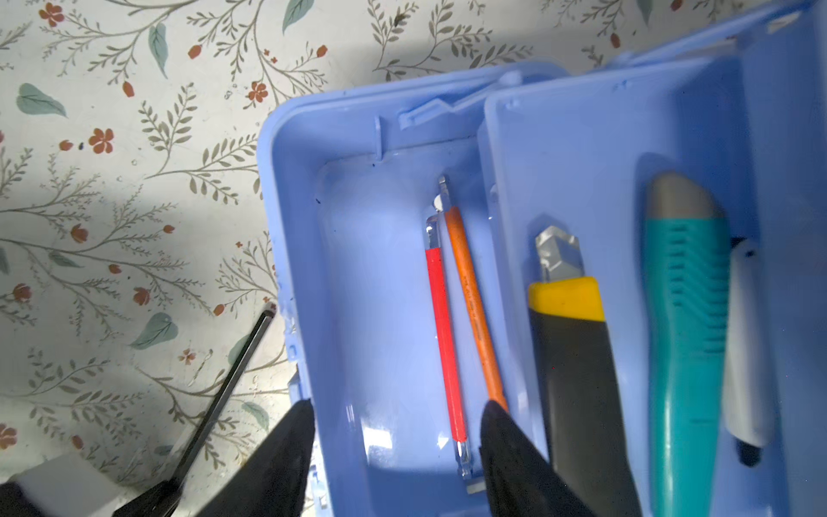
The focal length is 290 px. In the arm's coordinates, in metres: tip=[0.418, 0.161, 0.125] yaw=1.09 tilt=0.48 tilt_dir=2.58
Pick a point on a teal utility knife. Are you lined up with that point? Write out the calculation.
Teal utility knife: at (687, 228)
Going straight down, the gripper lands at: (389, 330)
Error right in the picture ≈ 0.124 m
Error up in the picture ≈ 0.059 m
Picture right, in the arm's axes = (cos(yaw), sin(yaw)) = (cos(1.09), sin(1.09)) = (0.462, 0.887)
Picture up, in the arm's axes = (-sin(yaw), cos(yaw)) = (-0.887, 0.462)
Move = error right × picture right + error up × picture up = 0.124 × (0.462, 0.887) + 0.059 × (-0.887, 0.462) = (0.005, 0.137) m
Goal = tip + move = (0.418, 0.161) + (0.005, 0.137) = (0.423, 0.298) m
Distance to move = √(0.005² + 0.137²) = 0.137 m
Lined up (within 0.02 m)? 0.137 ≥ 0.02, so no
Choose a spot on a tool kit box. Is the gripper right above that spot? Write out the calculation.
Tool kit box: at (549, 146)
Going straight down, the gripper lands at: (389, 330)
Error right in the picture ≈ 0.072 m
Error up in the picture ≈ 0.095 m
Picture right, in the arm's axes = (cos(yaw), sin(yaw)) = (cos(1.09), sin(1.09)) = (0.462, 0.887)
Picture up, in the arm's axes = (-sin(yaw), cos(yaw)) = (-0.887, 0.462)
Move = error right × picture right + error up × picture up = 0.072 × (0.462, 0.887) + 0.095 × (-0.887, 0.462) = (-0.051, 0.108) m
Goal = tip + move = (0.418, 0.161) + (-0.051, 0.108) = (0.367, 0.269) m
Distance to move = √((-0.051)² + 0.108²) = 0.119 m
Lined up (within 0.02 m)? 0.119 ≥ 0.02, so no
